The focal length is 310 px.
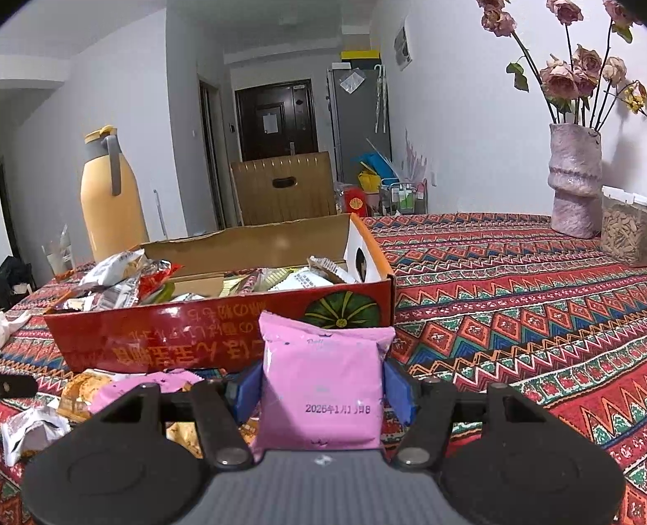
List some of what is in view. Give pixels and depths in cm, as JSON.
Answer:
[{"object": "wooden chair", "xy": [283, 187], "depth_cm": 117.5}, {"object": "pink vase", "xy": [574, 179], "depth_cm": 45.4}, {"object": "red box", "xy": [224, 329], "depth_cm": 21.0}, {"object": "pink snack pack", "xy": [321, 379], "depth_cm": 11.9}]

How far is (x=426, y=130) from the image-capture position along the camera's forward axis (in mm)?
1811

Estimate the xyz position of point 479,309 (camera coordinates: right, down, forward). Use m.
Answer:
(0.158, 0.045, 0.284)

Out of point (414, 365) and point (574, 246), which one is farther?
point (574, 246)

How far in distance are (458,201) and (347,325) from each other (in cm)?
148.4

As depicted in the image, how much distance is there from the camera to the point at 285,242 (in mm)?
423

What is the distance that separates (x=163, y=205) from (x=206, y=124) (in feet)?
4.465

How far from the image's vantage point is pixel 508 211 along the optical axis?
3.265 feet

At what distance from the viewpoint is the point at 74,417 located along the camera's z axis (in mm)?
155

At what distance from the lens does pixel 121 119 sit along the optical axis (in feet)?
7.444

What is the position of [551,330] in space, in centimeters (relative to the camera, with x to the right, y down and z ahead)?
(21.7, 5.9, 22.9)

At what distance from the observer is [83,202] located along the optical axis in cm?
50.1

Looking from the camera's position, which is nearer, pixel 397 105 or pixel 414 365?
pixel 414 365

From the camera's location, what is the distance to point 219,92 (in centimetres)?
363.0

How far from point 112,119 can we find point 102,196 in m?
2.716

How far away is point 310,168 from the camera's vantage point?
3.939ft

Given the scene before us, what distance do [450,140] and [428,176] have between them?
46.1cm

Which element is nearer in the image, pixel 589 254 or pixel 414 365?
pixel 414 365
